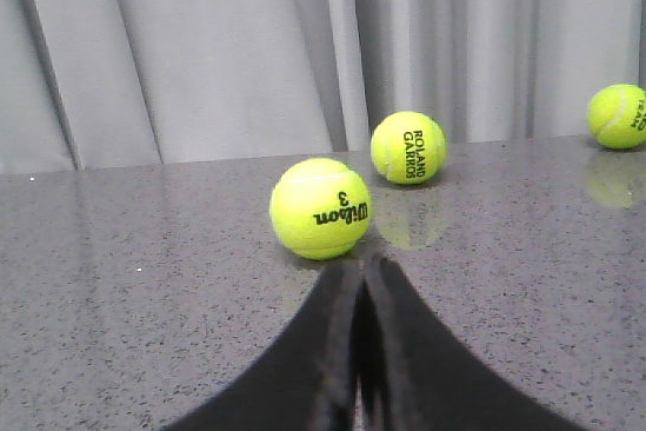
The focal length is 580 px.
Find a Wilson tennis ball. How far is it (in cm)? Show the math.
Location: (320, 200)
Opposite edges: (291, 250), (349, 167)
Span in pixels = √((349 − 291)² + (250 − 167)²) = 101 px
Physical span ≈ 6.6 cm
Depth = focal length × physical span ÷ span in pixels = 580 × 6.6 ÷ 101 = 37.9 cm
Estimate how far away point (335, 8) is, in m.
0.622
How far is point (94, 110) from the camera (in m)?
0.642
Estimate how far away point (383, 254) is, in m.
0.395
